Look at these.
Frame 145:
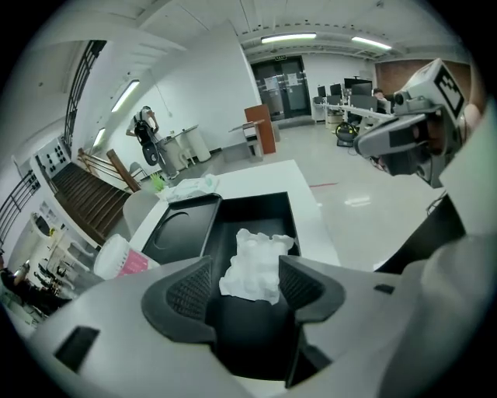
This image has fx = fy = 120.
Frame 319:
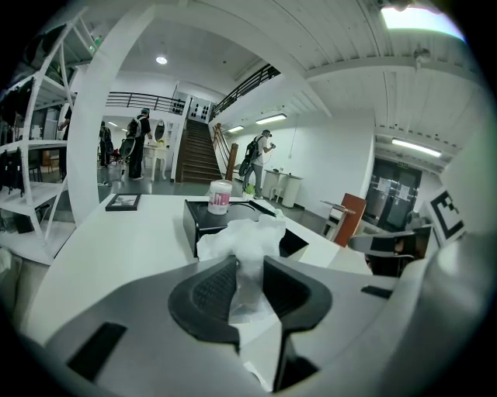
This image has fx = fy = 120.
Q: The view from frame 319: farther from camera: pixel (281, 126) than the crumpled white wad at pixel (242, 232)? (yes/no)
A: Yes
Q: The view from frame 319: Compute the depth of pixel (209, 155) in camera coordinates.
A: 403 centimeters
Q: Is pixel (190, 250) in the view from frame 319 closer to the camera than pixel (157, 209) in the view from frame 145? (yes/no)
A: Yes
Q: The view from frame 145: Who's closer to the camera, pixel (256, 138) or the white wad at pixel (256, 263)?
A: The white wad at pixel (256, 263)
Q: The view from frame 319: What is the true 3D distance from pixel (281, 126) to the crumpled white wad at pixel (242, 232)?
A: 417 centimeters
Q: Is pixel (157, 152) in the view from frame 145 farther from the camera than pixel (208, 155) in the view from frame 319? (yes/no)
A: No
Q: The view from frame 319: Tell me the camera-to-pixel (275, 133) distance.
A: 361 centimeters
